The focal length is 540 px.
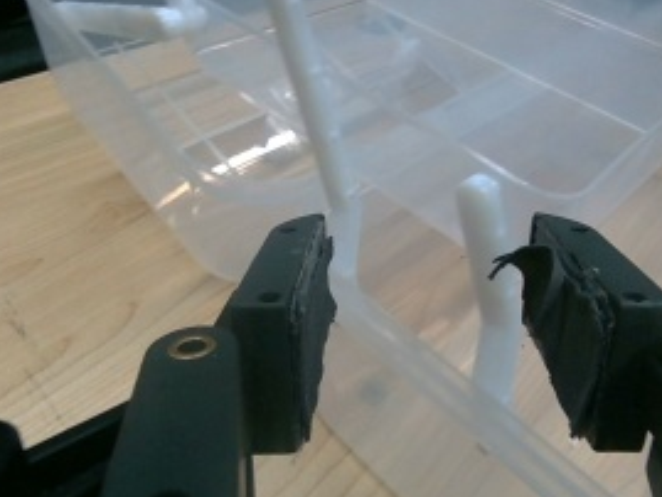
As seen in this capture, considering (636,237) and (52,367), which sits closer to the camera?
(52,367)

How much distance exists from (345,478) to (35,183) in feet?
0.841

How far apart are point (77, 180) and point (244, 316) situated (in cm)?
30.1

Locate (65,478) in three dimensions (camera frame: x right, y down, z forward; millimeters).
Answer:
(-33, 29, 69)

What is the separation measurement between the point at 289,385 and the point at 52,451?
31 mm

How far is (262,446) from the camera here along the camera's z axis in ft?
0.280

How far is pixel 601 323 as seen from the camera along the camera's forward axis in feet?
0.252

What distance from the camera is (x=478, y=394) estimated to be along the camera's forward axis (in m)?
0.129

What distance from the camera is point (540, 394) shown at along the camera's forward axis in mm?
241

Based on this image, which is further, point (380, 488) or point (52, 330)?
point (52, 330)

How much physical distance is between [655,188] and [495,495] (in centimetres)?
26.4

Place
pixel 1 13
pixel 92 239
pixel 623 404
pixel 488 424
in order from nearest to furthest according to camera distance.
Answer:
pixel 623 404 → pixel 488 424 → pixel 92 239 → pixel 1 13

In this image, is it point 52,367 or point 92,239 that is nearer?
point 52,367

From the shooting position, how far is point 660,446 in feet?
0.237

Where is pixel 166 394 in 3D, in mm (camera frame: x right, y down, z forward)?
(-20, 18, 68)

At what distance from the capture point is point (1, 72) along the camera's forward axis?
64.90 inches

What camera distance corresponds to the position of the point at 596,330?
0.078 m

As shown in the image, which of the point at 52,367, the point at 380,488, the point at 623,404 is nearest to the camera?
the point at 623,404

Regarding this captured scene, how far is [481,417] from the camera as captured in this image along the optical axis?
5.12 inches

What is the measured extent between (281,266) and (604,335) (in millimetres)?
53

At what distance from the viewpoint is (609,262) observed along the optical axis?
0.284 feet

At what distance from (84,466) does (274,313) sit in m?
0.031

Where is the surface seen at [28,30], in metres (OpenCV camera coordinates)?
(-0.954, -0.692, 1.834)
